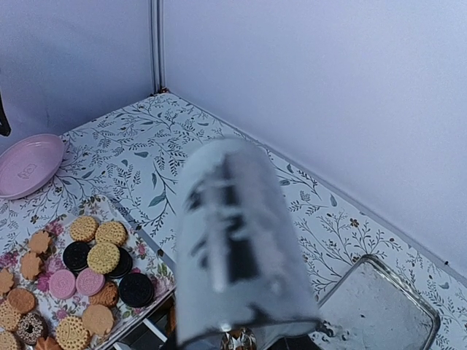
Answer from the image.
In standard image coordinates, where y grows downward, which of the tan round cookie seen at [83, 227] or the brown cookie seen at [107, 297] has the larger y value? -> the brown cookie
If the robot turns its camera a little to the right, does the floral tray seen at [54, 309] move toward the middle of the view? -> no
